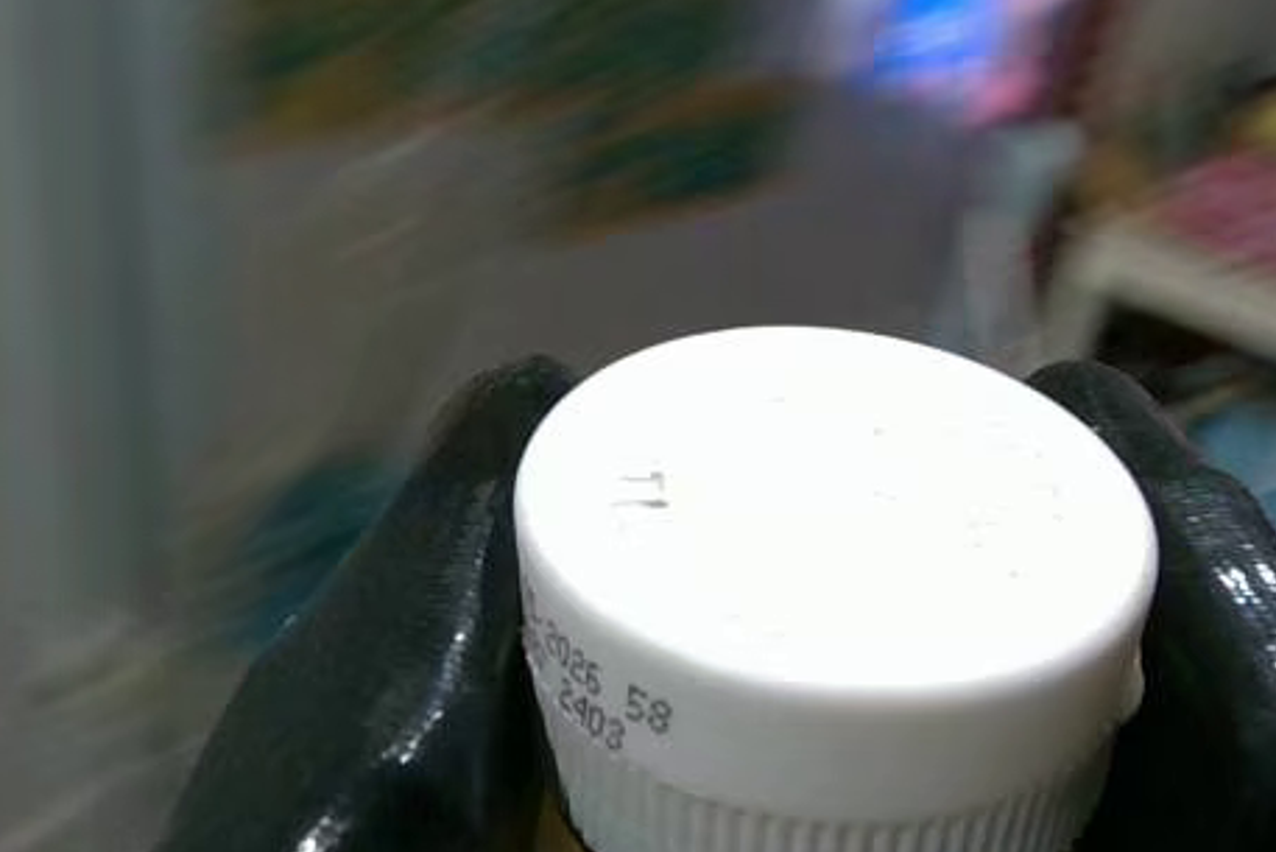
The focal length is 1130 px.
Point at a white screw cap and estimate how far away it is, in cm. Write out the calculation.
Pixel: (836, 540)
Edge pixels: (526, 635), (1140, 635)
Size in the image = 1140 - 526 = 614 px
True size ≈ 3.3 cm
Depth = focal length × true size / size in the image = 1130 × 3.3 / 614 = 6.1 cm
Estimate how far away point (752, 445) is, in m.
0.068
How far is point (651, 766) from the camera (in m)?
0.058
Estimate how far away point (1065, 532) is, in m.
0.063
